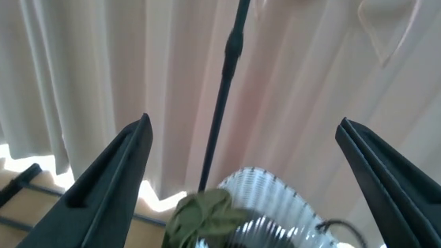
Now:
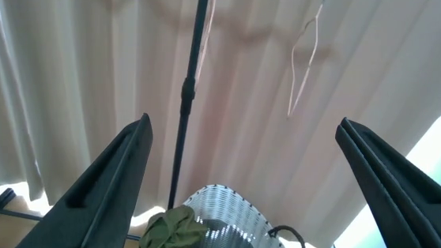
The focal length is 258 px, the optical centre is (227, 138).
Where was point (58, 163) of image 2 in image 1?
[84, 138]
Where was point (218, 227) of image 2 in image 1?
[252, 218]
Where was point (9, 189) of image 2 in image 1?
[35, 164]
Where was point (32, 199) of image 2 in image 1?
[58, 173]
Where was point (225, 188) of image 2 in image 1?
[264, 172]
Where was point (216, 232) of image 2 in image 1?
[250, 224]
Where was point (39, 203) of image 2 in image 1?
[65, 177]
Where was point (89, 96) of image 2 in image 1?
[118, 63]
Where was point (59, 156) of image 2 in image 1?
[85, 131]
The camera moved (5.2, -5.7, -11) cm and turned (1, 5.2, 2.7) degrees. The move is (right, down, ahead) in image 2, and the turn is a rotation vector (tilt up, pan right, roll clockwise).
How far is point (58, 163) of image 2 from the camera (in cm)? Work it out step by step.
In image 1: (84, 138)
Lens distortion: small
Without the rotation = (84, 138) rotated by (-1, -5.2, -2.7) degrees = (52, 150)
Disparity in y = 150 − 163 = -13 px
Pixels from centre = 150 − 138 = 12 px
Depth = (focal length × move down − pixels from centre × move ahead) / disparity = (258 × (-5.7) − 12 × (-11)) / (-13) = (-1470.6 − (-132)) / (-13) = -1338.6 / (-13) = 103.0 cm
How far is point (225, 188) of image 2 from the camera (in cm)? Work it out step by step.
In image 1: (264, 172)
Lens distortion: small
Without the rotation = (264, 172) rotated by (-1, -5.2, -2.7) degrees = (242, 175)
Disparity in x = 242 − 225 = 17 px
Pixels from centre = 242 − 227 = 15 px
Depth = (focal length × move right − pixels from centre × move ahead) / disparity = (258 × 5.2 − 15 × (-11)) / 17 = (1341.6 − (-165)) / 17 = 1506.6 / 17 = 88.6 cm
